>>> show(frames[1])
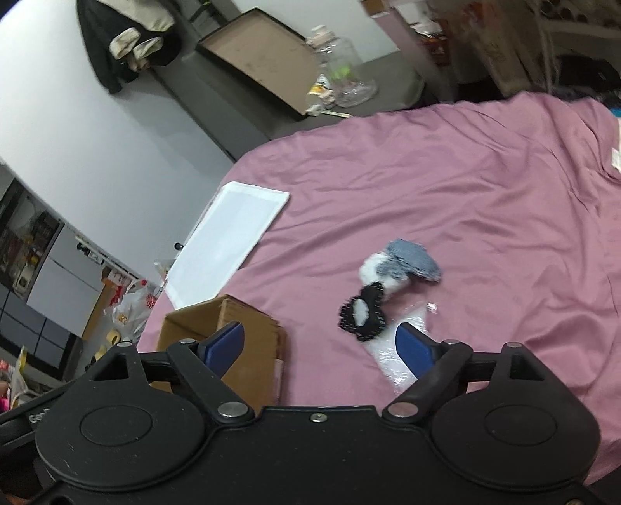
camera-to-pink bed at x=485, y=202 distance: 11.5 inches
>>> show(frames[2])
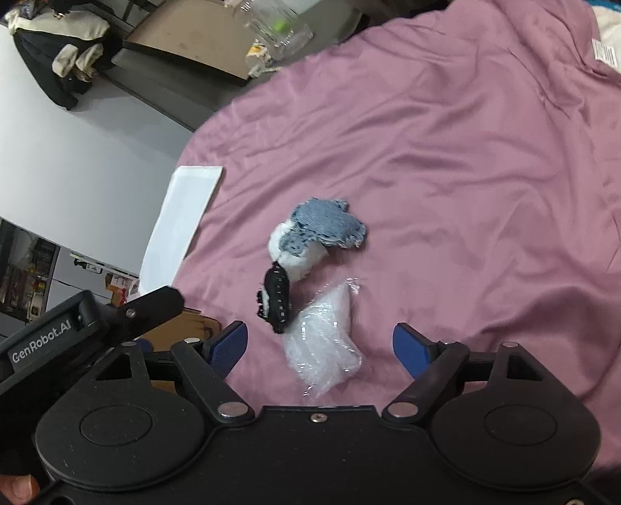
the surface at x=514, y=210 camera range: 6.2 inches
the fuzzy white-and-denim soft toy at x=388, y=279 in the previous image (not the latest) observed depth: 10.9 inches
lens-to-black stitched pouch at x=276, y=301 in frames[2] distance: 8.3 inches
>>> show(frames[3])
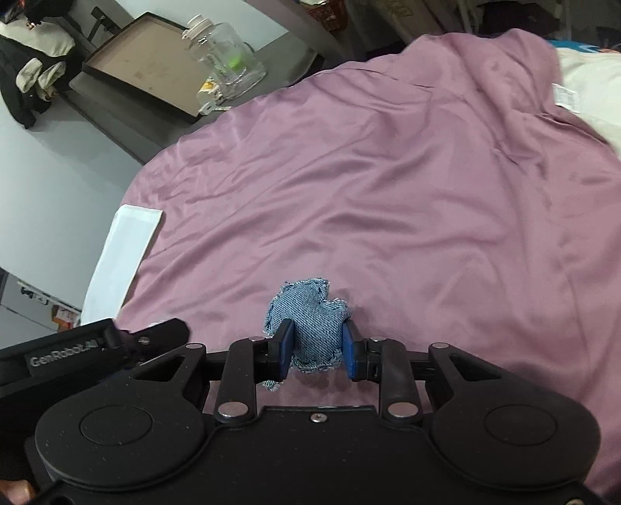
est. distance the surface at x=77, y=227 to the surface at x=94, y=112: 25.0 inches
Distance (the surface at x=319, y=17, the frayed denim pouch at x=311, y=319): 24.1 inches
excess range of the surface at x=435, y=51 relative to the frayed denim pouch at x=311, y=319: 5.0 inches
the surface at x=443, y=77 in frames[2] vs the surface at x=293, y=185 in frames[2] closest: the surface at x=443, y=77 in frames[2]
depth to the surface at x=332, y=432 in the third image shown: 2.0 inches
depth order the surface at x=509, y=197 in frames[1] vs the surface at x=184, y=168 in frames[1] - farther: the surface at x=184, y=168 in frames[1]
